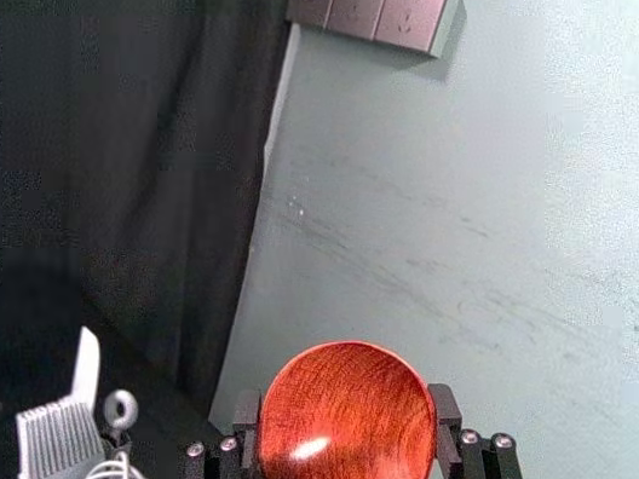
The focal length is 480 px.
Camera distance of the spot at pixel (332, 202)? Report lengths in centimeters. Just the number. 78.5
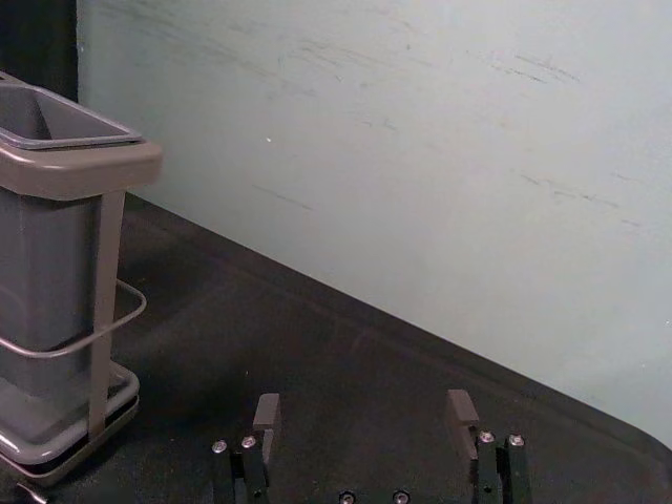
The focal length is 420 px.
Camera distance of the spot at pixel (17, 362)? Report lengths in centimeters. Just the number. 17.7
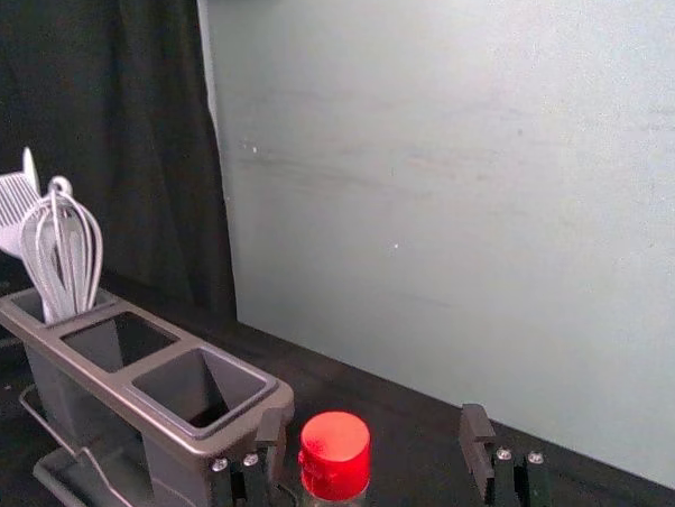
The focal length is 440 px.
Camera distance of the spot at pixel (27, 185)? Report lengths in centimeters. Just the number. 29.5
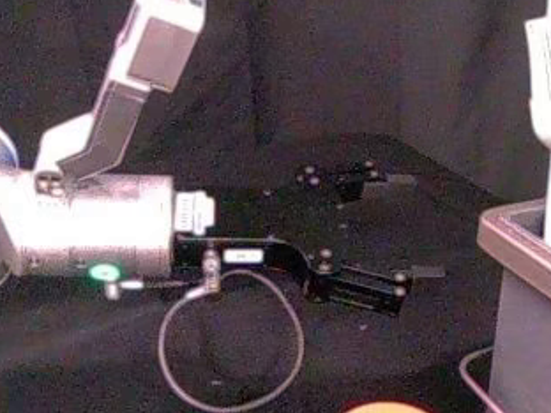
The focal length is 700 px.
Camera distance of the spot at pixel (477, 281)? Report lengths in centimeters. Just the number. 56.1
